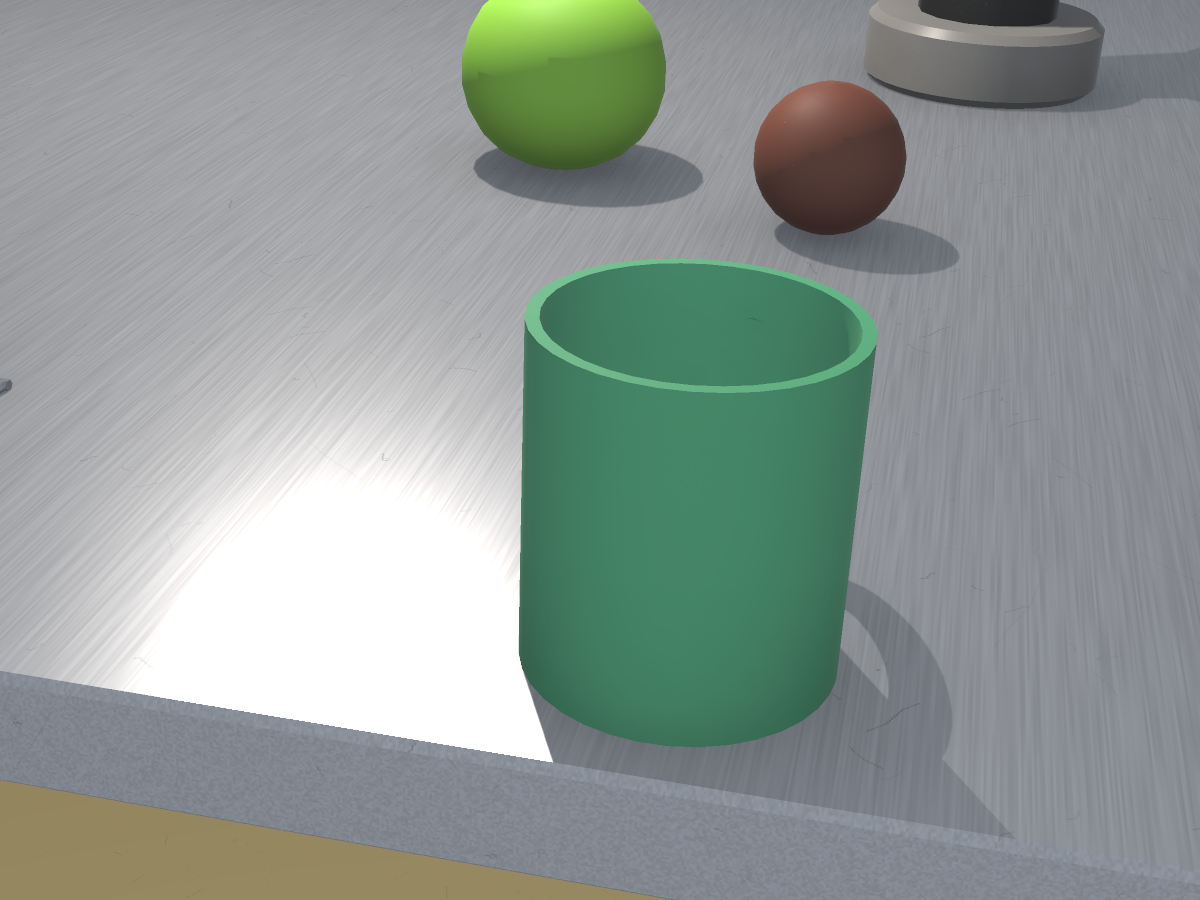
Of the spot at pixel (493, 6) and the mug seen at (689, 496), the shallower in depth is the mug seen at (689, 496).
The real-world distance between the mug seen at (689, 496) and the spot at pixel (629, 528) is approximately 14 millimetres.
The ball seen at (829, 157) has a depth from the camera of 601 millimetres.
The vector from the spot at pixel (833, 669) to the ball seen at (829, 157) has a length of 284 millimetres.
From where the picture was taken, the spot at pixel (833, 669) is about 363 millimetres away.
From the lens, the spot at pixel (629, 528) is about 326 millimetres away.
